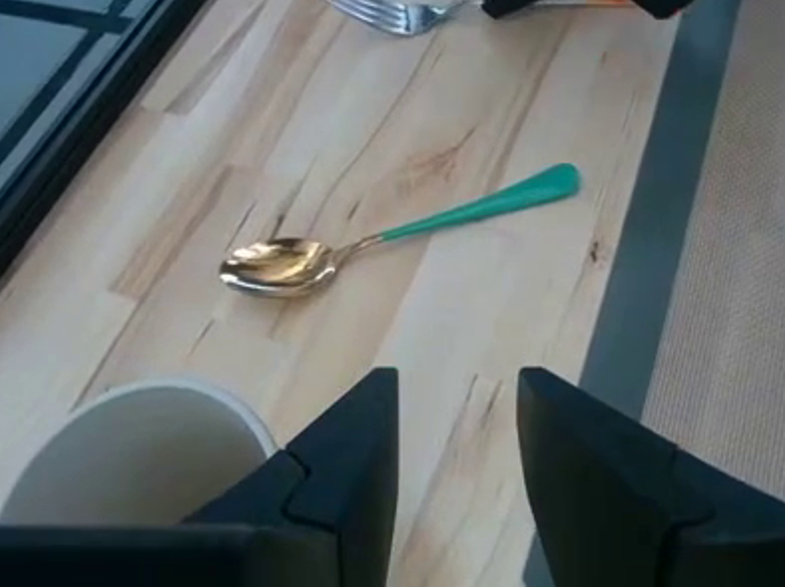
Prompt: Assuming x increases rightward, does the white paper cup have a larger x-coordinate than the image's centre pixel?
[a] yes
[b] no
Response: b

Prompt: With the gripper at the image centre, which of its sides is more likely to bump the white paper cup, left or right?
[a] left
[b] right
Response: a

